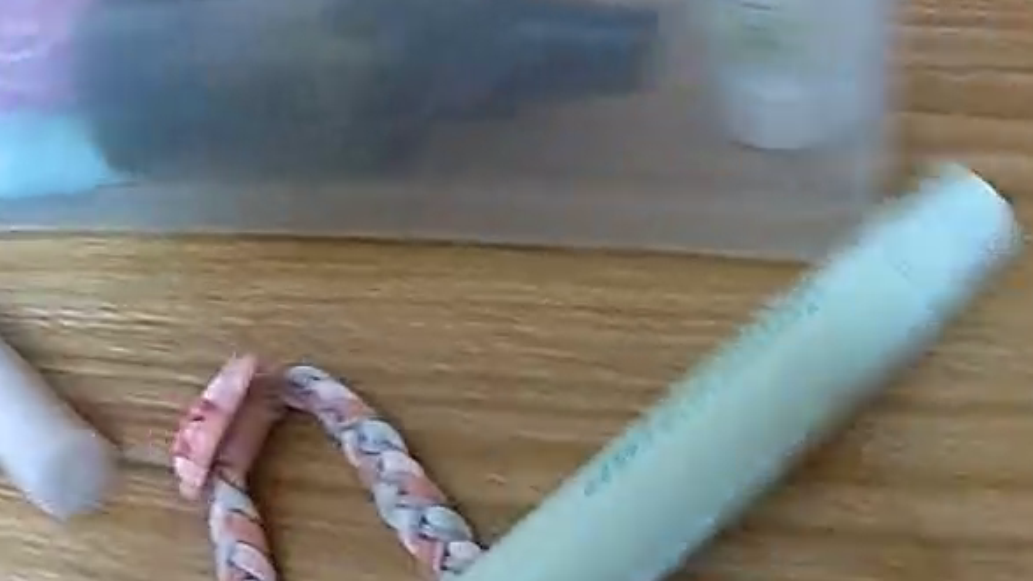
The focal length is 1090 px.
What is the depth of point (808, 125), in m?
0.136
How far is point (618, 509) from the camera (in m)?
0.125
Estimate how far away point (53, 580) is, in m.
0.149
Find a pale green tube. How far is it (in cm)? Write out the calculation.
Location: (681, 472)
Opposite edges: (646, 412), (736, 516)
Apparent size = sqrt((736 - 646)^2 + (516 - 412)^2) = 138 px
Real size: about 1.6 cm
Distance from the camera = focal length * real size / apparent size = 1090 * 1.6 / 138 = 12.6 cm
